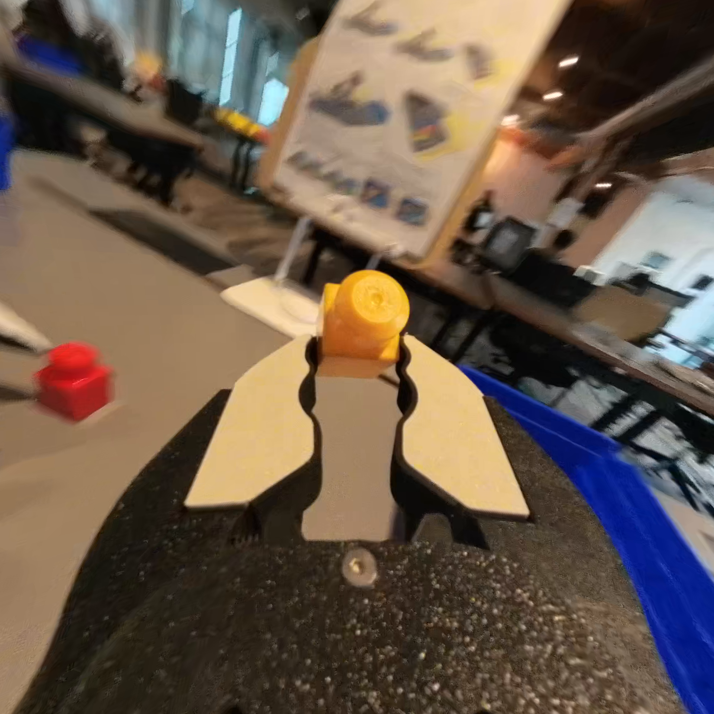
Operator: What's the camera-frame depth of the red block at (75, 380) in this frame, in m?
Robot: The estimated depth of the red block at (75, 380) from the camera is 0.232 m.
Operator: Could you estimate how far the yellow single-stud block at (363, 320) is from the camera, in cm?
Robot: From the lens, the yellow single-stud block at (363, 320) is about 10.1 cm away.
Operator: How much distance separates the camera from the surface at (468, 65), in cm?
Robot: From the lens, the surface at (468, 65) is about 41.6 cm away.
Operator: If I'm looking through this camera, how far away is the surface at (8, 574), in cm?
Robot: The surface at (8, 574) is at a depth of 16.7 cm.
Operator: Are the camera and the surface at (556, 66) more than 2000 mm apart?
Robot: yes
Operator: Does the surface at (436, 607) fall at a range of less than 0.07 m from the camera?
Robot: yes
